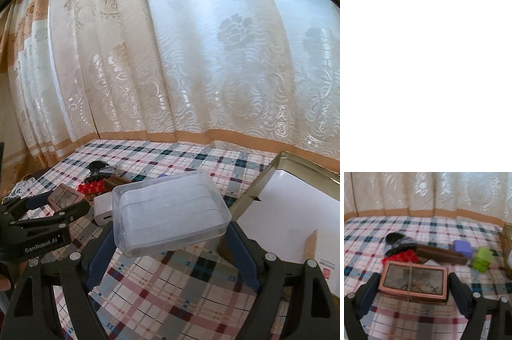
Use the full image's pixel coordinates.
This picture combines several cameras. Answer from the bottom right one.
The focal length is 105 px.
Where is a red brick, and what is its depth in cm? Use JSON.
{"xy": [403, 257], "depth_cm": 18.7}
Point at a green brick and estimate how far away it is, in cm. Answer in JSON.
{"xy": [483, 260], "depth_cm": 16.1}
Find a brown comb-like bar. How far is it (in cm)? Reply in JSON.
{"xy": [441, 255], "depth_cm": 18.2}
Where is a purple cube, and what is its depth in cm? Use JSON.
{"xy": [462, 247], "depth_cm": 20.5}
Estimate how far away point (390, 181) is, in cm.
30.0
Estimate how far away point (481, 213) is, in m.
0.324
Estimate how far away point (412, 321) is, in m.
0.117
